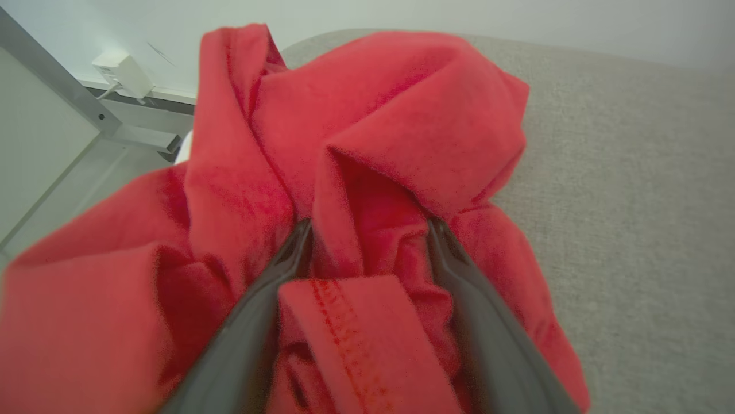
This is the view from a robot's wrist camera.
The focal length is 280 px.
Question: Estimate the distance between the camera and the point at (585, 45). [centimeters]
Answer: 29.4 cm

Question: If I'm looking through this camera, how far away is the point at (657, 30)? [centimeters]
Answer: 26.0 cm

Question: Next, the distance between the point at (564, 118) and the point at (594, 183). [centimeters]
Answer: 5.6 cm

